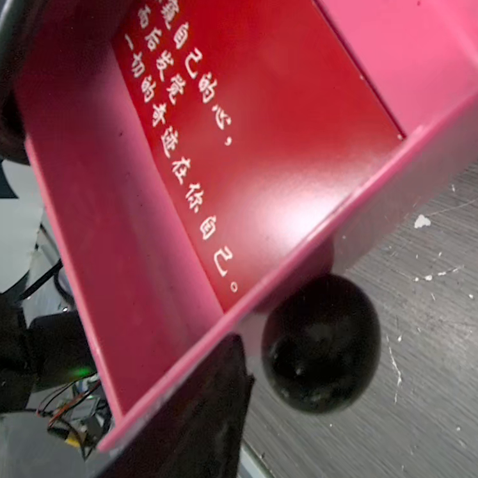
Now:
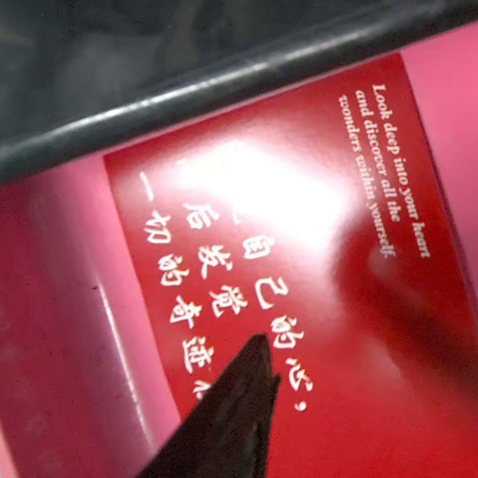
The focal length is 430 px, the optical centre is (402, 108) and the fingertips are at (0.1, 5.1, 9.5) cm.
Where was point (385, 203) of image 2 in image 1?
out of view
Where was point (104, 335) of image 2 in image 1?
[129, 165]
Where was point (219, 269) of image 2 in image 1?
[168, 68]
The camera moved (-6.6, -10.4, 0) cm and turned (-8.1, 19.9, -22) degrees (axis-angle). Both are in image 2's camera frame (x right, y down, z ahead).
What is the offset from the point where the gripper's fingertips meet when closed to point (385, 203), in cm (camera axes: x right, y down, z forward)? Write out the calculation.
In image 1: out of view, so can't triangulate
Depth: about 9.5 cm
Right of the camera = (x - centre x) * depth / focal length = (385 - 402) * 9.5 / 430 = -0.4 cm
Down from the camera = (y - centre y) * depth / focal length = (203 - 108) * 9.5 / 430 = 2.1 cm
From the fingertips = (right, down, depth) - fingertips = (-0.4, 2.1, 9.5) - (0.1, 5.1, 9.5) = (-0.5, -3.0, 0.0) cm
Would closing now pinch that exact spot? no
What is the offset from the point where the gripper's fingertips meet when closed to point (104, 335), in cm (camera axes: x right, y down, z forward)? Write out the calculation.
In image 1: (129, 165)
Lens distortion: small
Without the rotation = (129, 165) rotated by (8.1, -19.9, 22) degrees = (-145, -70)
Disparity in y = -70 - 335 = -405 px
Pixels from centre = -70 - 108 = -178 px
Depth = (focal length * move down - pixels from centre * move ahead) / disparity = (430 * (-10.4) - (-178) * 0) / (-405) = (-4472 - 0) / (-405) = -4472 / (-405) = 11.0 cm
Right of the camera: about -7.6 cm
Down from the camera: about 5.4 cm
From the fingertips = (right, down, depth) - fingertips = (-7.6, 5.4, 11.0) - (0.1, 5.1, 9.5) = (-7.7, 0.3, 1.5) cm
Would closing now pinch that exact spot? no
